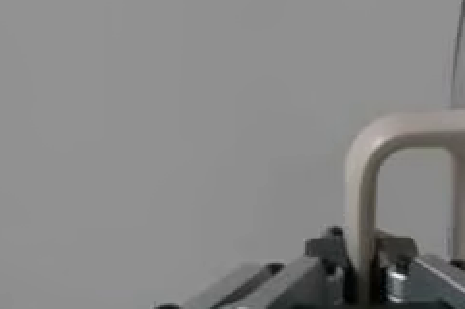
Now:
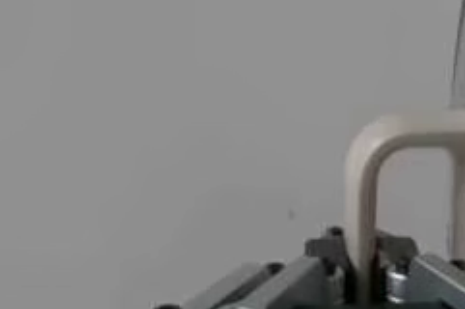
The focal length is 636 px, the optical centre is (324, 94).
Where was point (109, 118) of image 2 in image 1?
[196, 76]
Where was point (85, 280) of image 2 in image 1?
[164, 230]
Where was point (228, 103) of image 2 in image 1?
[311, 68]
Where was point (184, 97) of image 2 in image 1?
[269, 60]
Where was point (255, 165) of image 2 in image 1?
[334, 130]
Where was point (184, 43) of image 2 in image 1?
[272, 7]
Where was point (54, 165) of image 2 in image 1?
[142, 117]
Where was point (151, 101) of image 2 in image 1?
[237, 62]
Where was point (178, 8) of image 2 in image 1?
out of view
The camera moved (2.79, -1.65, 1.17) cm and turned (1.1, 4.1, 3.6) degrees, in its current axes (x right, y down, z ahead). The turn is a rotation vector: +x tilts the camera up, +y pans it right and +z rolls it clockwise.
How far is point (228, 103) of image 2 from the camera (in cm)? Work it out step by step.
Match in image 1: (311, 68)
Lens distortion: small
Corrected for the turn = (311, 68) rotated by (-1.1, -4.1, -3.6) degrees = (264, 82)
Parallax in x = 264 - 228 = 36 px
Pixels from centre = 264 - 324 = -60 px
Depth = (focal length · move right - pixels from centre · move ahead) / parallax = (636 · 2.79 - (-60) · 1.17) / 36 = (1774.44 - (-70.2)) / 36 = 1844.64 / 36 = 51.2 cm
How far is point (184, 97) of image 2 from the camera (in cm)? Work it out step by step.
Match in image 1: (269, 60)
Lens distortion: small
Corrected for the turn = (269, 60) rotated by (-1.1, -4.1, -3.6) degrees = (221, 77)
Parallax in x = 221 - 184 = 37 px
Pixels from centre = 221 - 324 = -103 px
Depth = (focal length · move right - pixels from centre · move ahead) / parallax = (636 · 2.79 - (-103) · 1.17) / 37 = (1774.44 - (-120.51)) / 37 = 1894.95 / 37 = 51.2 cm
